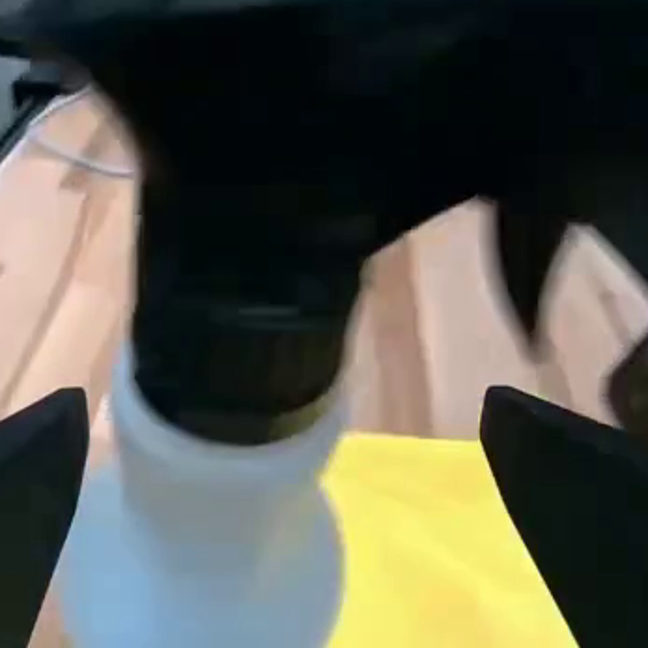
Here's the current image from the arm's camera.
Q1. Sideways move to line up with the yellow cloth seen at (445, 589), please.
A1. It's 3.2 inches to the right.

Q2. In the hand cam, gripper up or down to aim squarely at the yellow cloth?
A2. The answer is down.

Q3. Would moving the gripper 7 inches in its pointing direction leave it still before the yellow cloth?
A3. no

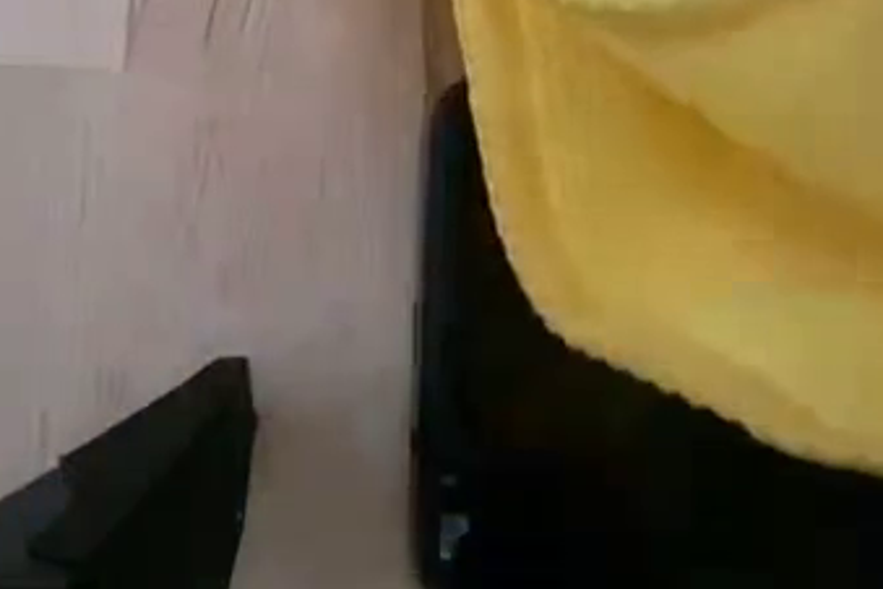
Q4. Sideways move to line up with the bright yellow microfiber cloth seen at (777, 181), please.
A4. It's 1.2 inches to the right.

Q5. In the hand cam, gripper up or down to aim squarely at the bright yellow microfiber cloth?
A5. The answer is up.

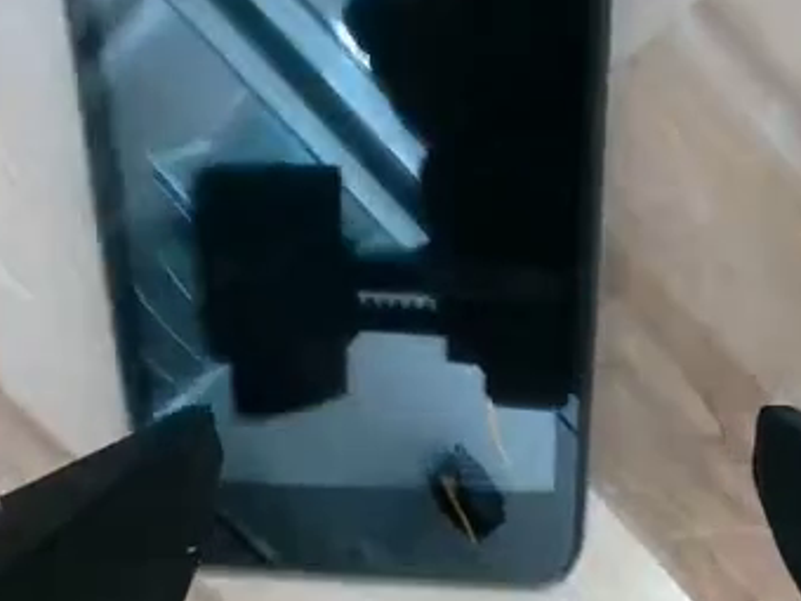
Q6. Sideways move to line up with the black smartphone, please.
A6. It's 0.9 inches to the left.

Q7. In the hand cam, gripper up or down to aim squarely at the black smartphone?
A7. The answer is up.

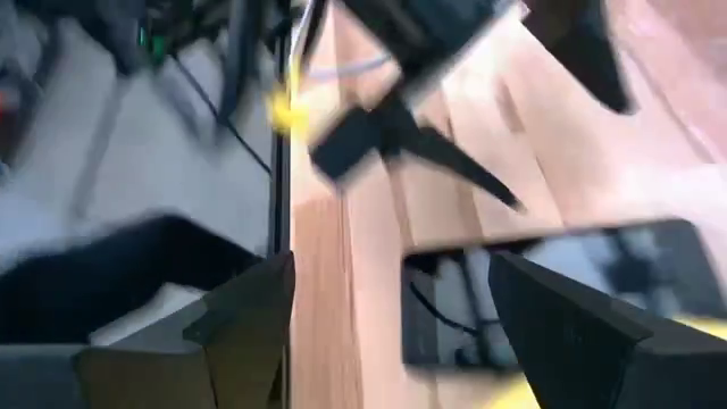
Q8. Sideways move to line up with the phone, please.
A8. It's 5.3 inches to the right.

